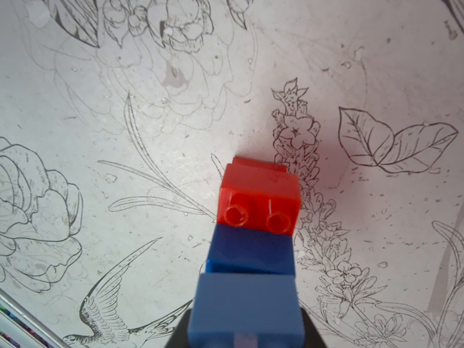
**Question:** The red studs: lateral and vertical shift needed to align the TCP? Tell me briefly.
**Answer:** Translate 0.005 m to the right and 0.034 m up.

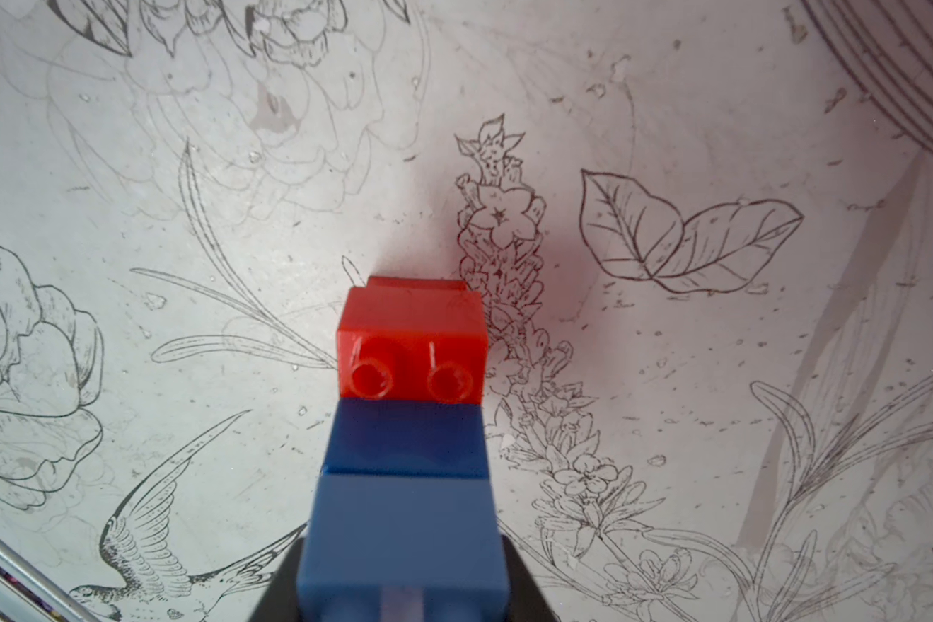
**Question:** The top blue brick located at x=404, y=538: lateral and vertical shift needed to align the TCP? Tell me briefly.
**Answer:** Translate 0.000 m to the right and 0.020 m up.

